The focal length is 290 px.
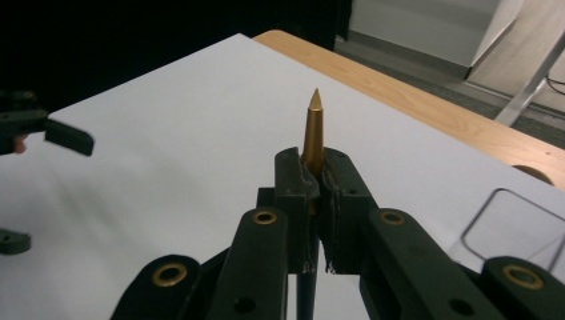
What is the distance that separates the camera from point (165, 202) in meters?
0.324

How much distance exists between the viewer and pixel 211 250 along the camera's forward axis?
28.4cm

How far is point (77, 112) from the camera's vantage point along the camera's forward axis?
441 mm

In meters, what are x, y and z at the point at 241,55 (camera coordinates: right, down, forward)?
(-0.076, -0.196, 0.544)

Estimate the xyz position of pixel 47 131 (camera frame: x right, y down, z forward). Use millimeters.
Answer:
(-204, -25, 249)

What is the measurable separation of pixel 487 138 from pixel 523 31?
217.0cm

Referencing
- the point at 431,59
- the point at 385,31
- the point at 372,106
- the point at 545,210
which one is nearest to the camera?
the point at 545,210

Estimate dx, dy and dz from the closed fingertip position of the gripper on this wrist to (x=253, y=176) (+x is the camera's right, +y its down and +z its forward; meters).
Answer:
(-0.042, 0.014, 0.232)

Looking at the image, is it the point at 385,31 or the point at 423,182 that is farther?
the point at 385,31

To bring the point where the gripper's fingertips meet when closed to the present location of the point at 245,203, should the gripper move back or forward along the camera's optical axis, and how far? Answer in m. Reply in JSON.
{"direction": "forward", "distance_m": 0.207}

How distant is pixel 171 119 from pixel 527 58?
212.4 centimetres

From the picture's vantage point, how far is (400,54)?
5.700 feet

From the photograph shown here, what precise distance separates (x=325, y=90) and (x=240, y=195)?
0.230m

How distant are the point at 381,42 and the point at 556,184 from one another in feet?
5.445

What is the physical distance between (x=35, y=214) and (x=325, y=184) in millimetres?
372

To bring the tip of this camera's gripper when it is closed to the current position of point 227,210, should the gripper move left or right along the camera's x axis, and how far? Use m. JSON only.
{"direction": "left", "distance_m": 0.068}

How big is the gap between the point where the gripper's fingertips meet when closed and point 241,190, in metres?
0.228

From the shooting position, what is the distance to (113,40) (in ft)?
3.031

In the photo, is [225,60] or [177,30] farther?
[177,30]

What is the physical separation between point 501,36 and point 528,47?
0.167 meters

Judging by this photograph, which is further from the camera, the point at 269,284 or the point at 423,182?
the point at 423,182

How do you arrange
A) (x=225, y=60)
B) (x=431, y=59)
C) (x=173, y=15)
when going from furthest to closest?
(x=431, y=59), (x=173, y=15), (x=225, y=60)

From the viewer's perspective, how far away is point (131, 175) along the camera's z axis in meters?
0.352

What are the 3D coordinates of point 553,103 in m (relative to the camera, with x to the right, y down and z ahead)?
(1.335, -0.277, 1.415)

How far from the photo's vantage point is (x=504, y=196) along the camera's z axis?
0.311 meters

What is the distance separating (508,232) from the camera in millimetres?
283

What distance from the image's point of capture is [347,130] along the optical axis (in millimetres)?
393
